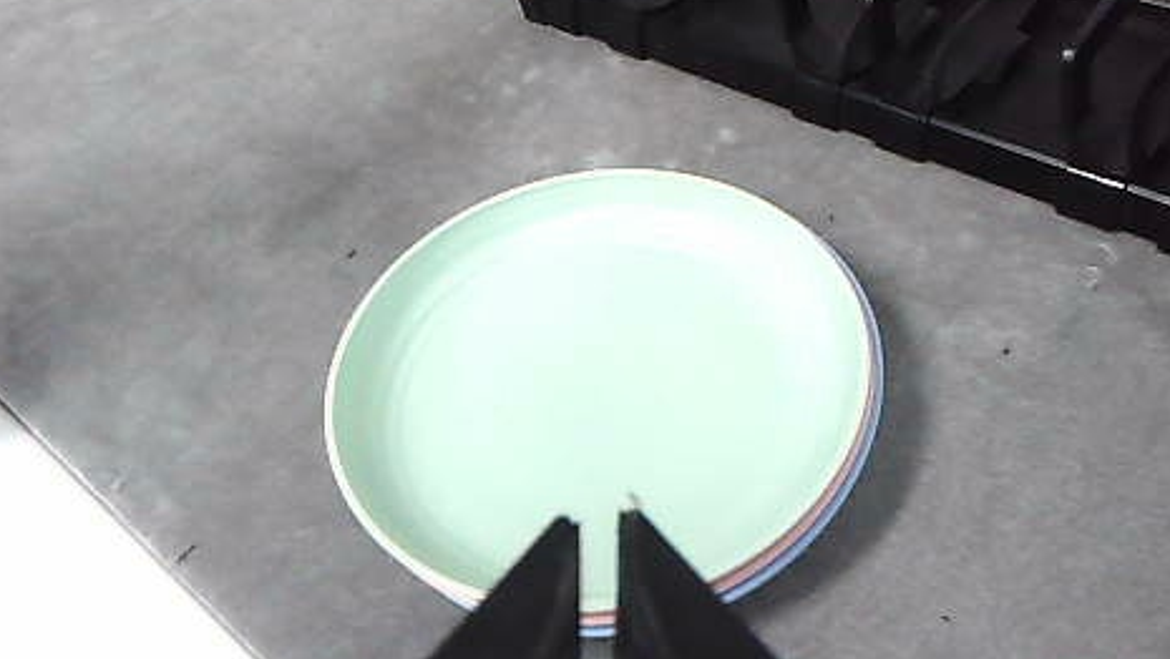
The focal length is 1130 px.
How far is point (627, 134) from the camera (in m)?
0.549
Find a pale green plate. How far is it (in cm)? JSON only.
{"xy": [600, 345], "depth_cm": 46.2}
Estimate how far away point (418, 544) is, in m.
0.405
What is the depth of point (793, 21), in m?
0.503
